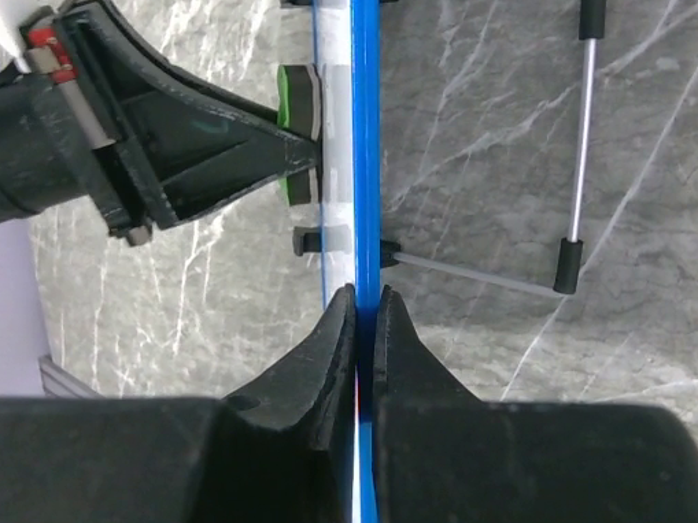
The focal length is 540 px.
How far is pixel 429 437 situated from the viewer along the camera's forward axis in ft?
0.109

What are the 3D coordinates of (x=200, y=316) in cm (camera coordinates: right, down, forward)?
(-13.1, 4.9, 49.2)

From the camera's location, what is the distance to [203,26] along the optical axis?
388 millimetres

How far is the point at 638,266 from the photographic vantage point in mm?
239

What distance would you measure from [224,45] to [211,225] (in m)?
0.141

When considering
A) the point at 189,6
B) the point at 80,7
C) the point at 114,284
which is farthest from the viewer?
the point at 114,284

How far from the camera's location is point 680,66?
206mm

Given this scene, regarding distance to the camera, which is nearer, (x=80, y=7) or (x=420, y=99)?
(x=80, y=7)

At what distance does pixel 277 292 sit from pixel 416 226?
14.2 cm

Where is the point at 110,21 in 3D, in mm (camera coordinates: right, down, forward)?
(-99, -100, 224)

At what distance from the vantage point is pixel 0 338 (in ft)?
2.426

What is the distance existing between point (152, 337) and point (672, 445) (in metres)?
0.575

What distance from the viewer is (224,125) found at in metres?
0.257

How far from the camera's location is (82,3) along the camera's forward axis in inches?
9.03

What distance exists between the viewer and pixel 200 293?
48.2 centimetres

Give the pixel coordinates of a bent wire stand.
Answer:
[586,128]

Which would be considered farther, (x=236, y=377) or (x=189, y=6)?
(x=236, y=377)

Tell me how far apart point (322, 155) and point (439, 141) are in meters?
0.064
